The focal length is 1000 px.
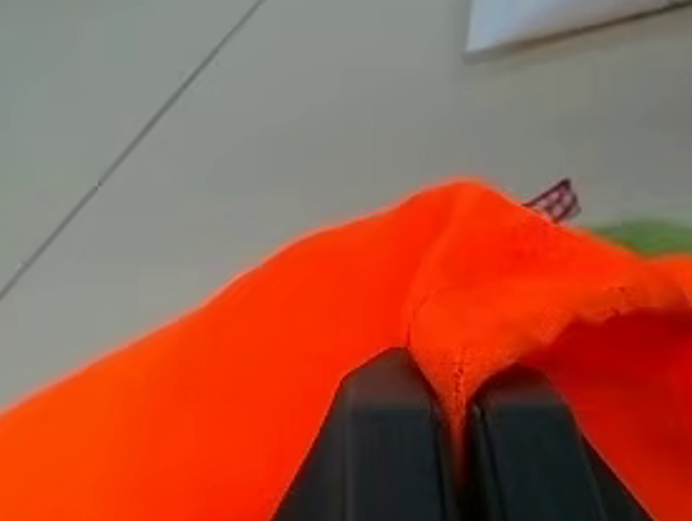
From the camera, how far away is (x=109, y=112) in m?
0.345

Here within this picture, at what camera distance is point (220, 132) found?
307 mm

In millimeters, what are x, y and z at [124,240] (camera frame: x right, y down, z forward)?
(-63, -5, 283)

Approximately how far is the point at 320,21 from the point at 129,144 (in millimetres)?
76

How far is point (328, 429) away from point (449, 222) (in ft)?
0.210

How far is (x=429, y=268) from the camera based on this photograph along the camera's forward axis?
4.95 inches

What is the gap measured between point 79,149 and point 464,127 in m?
0.141

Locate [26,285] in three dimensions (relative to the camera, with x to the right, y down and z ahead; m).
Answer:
(-0.092, 0.007, 0.284)

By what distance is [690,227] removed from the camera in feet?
0.636

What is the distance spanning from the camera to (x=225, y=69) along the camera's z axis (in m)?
0.337

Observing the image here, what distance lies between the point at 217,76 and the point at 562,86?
0.126 m

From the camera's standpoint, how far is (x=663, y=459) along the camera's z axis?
0.125m

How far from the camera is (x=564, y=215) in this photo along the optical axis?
8.44 inches

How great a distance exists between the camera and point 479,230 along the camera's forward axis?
0.423 feet

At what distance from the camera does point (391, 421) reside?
75 millimetres

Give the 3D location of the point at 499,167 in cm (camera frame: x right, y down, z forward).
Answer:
(3.7, -2.2, 24.2)
